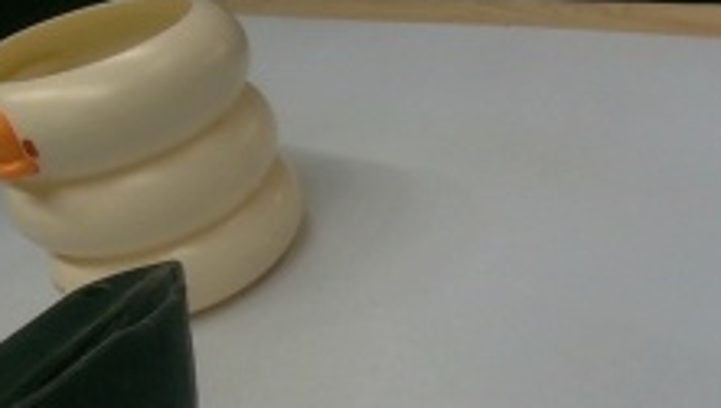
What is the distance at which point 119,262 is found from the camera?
26.1 centimetres

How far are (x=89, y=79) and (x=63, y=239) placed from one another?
0.06 meters

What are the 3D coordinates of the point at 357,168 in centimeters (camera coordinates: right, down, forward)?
(0.0, -1.7, 34.7)

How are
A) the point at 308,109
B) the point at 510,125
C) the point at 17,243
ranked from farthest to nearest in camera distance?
the point at 308,109 > the point at 17,243 > the point at 510,125

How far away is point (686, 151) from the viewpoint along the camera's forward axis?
11.22 inches

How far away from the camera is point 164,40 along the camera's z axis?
24.4 centimetres

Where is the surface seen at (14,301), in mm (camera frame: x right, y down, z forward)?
(-146, 43, 326)

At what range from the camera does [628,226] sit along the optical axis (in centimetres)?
25.5

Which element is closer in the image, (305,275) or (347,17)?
(305,275)

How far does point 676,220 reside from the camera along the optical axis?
0.823ft

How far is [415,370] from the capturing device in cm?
22.5

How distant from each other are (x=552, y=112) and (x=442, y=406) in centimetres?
18.4

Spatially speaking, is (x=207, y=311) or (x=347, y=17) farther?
(x=347, y=17)

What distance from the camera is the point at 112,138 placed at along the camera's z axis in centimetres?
23.7

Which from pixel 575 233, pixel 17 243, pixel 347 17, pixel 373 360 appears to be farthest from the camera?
pixel 347 17

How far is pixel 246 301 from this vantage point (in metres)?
0.28

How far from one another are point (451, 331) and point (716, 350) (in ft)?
0.28

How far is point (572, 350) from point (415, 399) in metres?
0.05

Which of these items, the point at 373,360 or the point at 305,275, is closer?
the point at 373,360

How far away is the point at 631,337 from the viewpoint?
21.0 centimetres

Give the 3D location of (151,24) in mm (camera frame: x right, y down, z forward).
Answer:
(-81, -71, 303)

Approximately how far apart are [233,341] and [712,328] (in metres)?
0.17

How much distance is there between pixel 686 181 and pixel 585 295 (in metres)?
0.08
